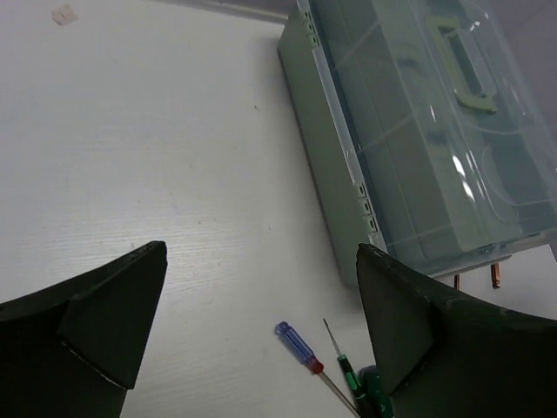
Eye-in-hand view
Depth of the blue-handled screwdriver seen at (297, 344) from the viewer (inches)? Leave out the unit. 15.8
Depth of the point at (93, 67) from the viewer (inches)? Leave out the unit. 16.5
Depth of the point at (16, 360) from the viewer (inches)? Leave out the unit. 2.5
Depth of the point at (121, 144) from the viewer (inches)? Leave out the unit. 15.9
